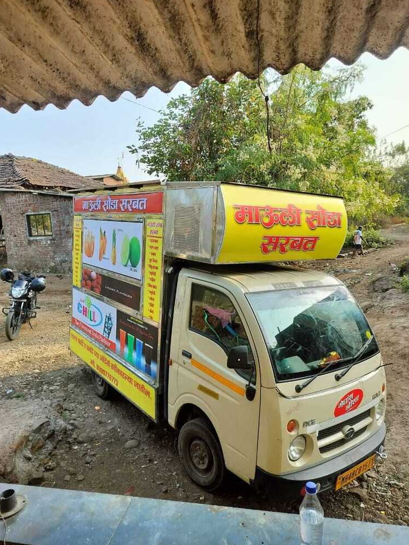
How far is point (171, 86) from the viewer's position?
244cm

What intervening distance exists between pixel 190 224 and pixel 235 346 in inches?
44.2

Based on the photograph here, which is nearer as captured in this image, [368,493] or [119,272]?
[368,493]

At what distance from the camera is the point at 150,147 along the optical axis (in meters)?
13.7

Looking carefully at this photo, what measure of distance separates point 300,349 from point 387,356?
4.17 meters

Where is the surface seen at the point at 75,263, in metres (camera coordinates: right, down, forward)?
(-1.94, -0.14, 5.44)

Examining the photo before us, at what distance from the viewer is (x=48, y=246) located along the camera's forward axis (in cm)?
1541

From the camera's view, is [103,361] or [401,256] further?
[401,256]

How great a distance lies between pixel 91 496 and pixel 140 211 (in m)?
2.69

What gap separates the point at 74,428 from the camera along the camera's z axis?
4438 millimetres

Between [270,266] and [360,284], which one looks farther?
[360,284]

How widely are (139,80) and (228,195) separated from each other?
1.04 meters

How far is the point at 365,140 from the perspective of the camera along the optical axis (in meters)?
15.7

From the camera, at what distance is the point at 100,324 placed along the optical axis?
4.74 meters

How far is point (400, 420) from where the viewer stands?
4450mm

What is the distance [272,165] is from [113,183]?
19430mm

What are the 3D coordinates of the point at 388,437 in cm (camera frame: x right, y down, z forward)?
(211, 189, 412)

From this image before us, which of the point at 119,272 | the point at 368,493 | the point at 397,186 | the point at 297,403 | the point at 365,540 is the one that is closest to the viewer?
the point at 365,540

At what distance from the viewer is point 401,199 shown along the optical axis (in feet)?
92.2

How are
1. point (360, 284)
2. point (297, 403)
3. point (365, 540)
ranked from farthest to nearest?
point (360, 284) > point (297, 403) > point (365, 540)

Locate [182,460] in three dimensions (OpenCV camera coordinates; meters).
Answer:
(-0.22, 1.83, 3.51)

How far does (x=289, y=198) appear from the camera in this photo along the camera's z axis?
3.36m

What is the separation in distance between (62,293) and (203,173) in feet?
20.7
